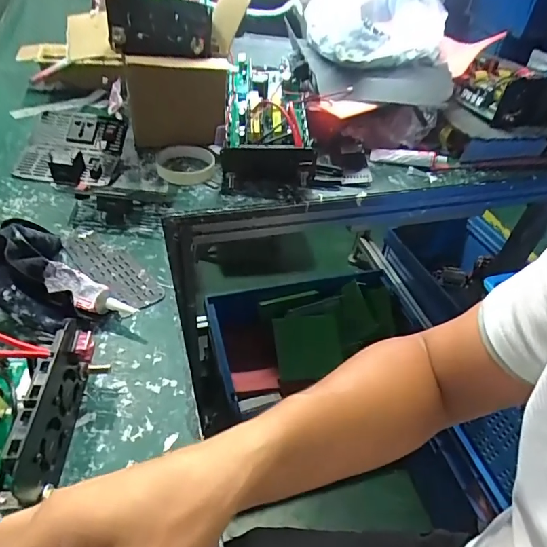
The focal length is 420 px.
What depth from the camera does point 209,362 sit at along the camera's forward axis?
1256mm

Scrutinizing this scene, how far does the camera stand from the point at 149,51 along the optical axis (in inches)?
22.88

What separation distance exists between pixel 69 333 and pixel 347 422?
221 millimetres

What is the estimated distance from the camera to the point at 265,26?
0.867 metres

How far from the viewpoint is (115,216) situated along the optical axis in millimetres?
535

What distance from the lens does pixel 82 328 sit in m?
0.407

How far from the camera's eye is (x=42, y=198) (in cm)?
54.9

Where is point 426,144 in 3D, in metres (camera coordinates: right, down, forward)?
(0.270, -0.227, 0.747)

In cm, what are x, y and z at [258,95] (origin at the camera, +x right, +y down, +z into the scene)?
(-2.3, -27.0, 64.0)

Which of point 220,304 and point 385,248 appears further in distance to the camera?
point 385,248

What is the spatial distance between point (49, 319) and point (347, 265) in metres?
1.360

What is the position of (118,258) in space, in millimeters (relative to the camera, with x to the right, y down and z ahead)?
(-178, -17, 485)

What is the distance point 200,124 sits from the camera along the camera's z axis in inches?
25.57

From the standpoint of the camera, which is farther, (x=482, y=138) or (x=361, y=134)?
(x=361, y=134)

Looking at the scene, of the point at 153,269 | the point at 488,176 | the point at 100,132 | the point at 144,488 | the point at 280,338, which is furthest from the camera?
the point at 280,338

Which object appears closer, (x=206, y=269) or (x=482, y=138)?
(x=482, y=138)

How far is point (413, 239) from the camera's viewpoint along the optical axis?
1538mm

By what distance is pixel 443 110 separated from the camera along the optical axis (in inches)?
27.58

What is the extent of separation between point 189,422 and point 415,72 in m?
0.702

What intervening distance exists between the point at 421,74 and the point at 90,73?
0.581 m

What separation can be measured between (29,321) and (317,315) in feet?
2.593

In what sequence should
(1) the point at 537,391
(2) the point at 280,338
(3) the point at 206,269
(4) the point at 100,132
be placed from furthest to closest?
(3) the point at 206,269, (2) the point at 280,338, (4) the point at 100,132, (1) the point at 537,391

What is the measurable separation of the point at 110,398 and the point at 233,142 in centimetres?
43.4
